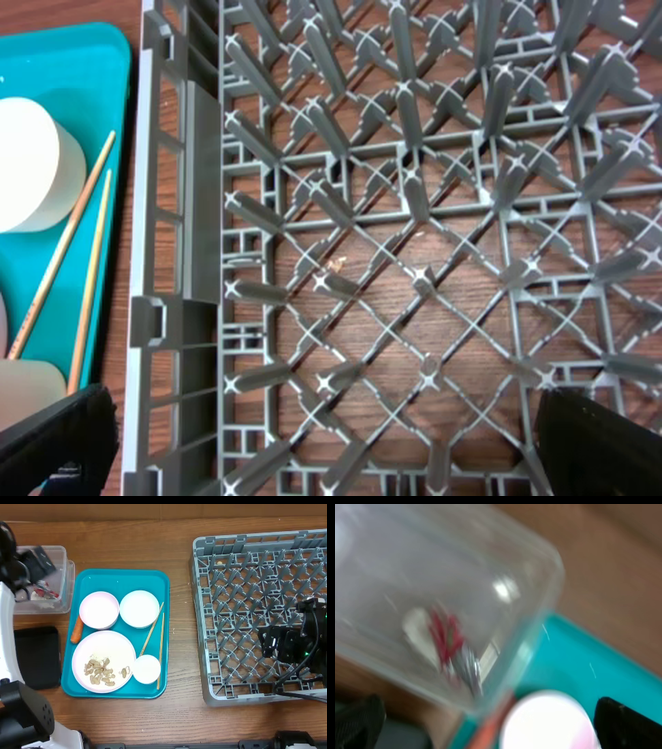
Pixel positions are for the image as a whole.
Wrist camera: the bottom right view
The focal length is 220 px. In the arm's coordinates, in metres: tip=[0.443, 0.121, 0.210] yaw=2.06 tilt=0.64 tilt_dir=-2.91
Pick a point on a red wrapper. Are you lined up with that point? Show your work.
Red wrapper: at (445, 633)
Where the gripper would land if lowered vertically: (460, 676)
Offset right in the image ≈ -0.022 m
Offset up in the image ≈ 0.057 m
Image right, in the arm's axes = (cos(yaw), sin(yaw)) = (cos(2.06), sin(2.06)) = (-0.470, 0.883)
Image up, in the arm's axes = (-sin(yaw), cos(yaw)) = (-0.883, -0.470)
Move = offset right * image right + offset up * image up = -0.022 * (-0.470, 0.883) + 0.057 * (-0.883, -0.470) = (-0.040, -0.046) m
Target = tip + move = (0.443, 0.121) + (-0.040, -0.046) = (0.403, 0.075) m
Distance to move = sqrt((-0.040)^2 + (-0.046)^2) = 0.061 m
Lined up (within 0.02 m)? 0.061 >= 0.02, so no
